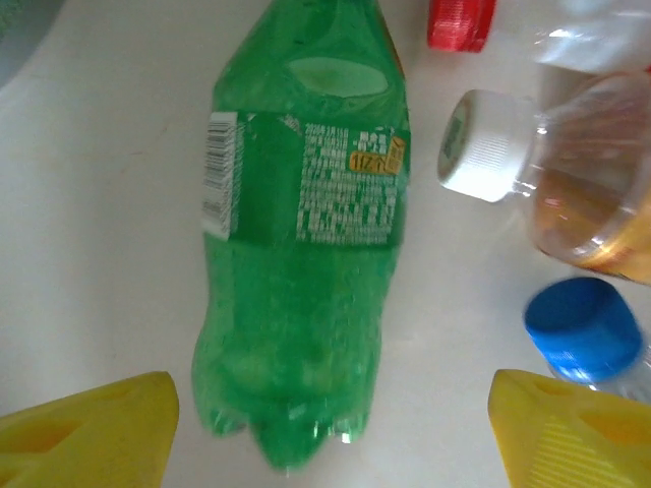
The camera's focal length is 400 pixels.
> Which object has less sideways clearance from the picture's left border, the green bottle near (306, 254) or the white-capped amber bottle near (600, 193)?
the green bottle
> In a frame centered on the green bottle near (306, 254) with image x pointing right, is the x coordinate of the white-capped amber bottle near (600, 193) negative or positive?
positive
